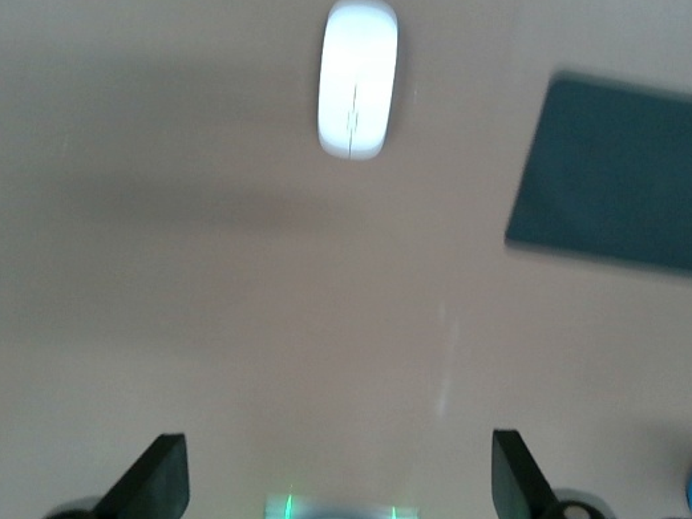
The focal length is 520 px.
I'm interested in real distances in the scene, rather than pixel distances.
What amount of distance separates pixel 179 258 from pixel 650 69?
44.5cm

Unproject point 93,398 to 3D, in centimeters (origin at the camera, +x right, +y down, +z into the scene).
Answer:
(-27.8, 15.4, 58.6)

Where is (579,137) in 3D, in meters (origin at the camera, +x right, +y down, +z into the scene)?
(0.200, -0.104, 0.425)

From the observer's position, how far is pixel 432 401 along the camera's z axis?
1.838 feet

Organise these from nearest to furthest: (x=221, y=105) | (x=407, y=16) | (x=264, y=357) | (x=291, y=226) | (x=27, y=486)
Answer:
(x=407, y=16) → (x=221, y=105) → (x=291, y=226) → (x=264, y=357) → (x=27, y=486)

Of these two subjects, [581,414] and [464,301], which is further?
[581,414]

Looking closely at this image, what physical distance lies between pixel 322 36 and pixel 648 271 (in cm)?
36.9

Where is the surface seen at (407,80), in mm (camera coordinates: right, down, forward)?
(50, -147, 416)

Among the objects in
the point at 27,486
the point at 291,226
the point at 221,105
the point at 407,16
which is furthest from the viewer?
the point at 27,486

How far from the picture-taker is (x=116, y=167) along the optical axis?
465mm

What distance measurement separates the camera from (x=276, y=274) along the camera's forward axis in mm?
502

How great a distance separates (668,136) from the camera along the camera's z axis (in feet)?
1.374

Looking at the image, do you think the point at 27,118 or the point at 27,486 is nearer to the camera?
the point at 27,118

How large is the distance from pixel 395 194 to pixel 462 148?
7.2 cm

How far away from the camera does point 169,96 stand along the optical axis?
434 mm

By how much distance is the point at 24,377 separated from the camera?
1.900 ft

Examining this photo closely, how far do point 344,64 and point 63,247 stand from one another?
321mm

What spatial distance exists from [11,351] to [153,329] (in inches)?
6.30

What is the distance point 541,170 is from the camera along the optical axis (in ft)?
1.442

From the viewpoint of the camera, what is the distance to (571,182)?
1.451ft

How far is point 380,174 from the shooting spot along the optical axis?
0.452 metres

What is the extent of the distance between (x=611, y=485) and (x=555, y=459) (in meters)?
0.084

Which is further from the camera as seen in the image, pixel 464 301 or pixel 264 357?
pixel 264 357
